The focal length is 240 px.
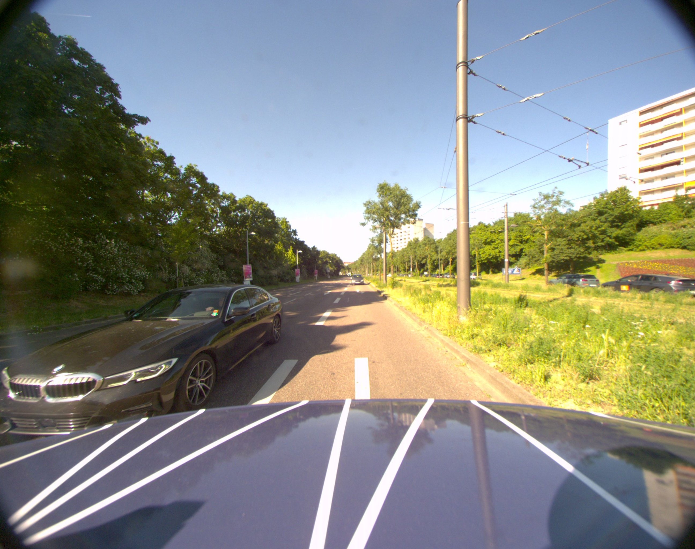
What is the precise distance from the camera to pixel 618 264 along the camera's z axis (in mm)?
32867

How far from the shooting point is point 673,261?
97.2 feet

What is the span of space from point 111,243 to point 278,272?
31.4 meters

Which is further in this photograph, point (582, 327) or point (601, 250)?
point (601, 250)

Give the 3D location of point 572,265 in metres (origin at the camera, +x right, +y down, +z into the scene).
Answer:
(31.56, -1.69, 34.40)

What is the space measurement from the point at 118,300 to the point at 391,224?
18252mm

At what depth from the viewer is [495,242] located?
47.1m

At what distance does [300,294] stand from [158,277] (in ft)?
36.6

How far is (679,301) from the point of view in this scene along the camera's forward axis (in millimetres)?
10666

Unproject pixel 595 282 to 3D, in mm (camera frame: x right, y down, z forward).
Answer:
(21197, 471, 20970)

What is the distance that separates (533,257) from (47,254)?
49375 mm

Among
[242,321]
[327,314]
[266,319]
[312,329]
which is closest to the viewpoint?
[242,321]

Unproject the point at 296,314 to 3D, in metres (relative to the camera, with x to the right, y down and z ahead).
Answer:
(-2.27, 1.62, 10.64)

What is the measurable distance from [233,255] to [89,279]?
50.3 feet

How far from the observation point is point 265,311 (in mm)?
5398

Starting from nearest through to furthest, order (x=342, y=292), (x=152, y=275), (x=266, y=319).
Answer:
(x=266, y=319) < (x=152, y=275) < (x=342, y=292)

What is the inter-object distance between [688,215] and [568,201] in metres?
38.8

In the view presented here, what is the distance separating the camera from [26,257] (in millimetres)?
11646

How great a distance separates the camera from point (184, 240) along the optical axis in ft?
65.3

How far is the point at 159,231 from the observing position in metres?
19.9

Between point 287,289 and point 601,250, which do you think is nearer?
point 287,289

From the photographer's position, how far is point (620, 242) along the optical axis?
117ft

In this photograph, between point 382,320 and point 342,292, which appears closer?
point 382,320
